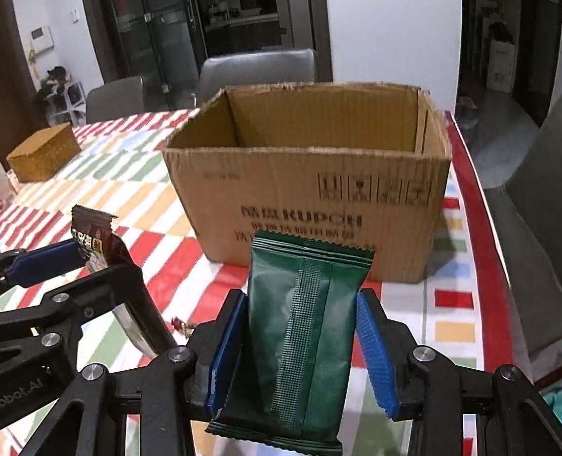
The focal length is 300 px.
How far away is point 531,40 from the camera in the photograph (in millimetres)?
1793

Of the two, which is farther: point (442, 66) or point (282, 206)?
point (442, 66)

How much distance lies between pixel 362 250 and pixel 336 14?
134.8cm

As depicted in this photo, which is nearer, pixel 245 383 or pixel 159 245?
pixel 245 383

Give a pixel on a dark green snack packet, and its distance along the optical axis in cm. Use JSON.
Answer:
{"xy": [303, 329], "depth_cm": 11.2}

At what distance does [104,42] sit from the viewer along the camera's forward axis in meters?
1.533

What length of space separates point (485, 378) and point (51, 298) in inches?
5.85

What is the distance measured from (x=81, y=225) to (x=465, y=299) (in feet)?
1.040

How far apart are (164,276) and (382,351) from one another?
30.9 cm

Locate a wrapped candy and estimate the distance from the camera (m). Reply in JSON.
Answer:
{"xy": [182, 325], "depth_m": 0.273}

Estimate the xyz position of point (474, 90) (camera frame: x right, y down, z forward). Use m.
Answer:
(2.031, -1.439, 2.499)

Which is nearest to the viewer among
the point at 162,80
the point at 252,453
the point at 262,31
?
the point at 252,453

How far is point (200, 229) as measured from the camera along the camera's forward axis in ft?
0.994

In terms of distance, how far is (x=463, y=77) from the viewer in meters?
2.825

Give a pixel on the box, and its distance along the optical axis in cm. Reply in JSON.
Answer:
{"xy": [310, 181], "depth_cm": 21.9}

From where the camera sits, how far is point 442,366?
0.069m

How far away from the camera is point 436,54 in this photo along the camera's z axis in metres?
1.051

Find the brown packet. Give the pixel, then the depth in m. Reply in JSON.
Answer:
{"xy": [91, 242], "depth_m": 0.129}

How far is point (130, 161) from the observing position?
0.589 metres

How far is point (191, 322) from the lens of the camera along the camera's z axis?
28.5 centimetres

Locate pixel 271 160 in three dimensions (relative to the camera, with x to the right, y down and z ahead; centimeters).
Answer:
(-0.7, -4.8, 21.5)
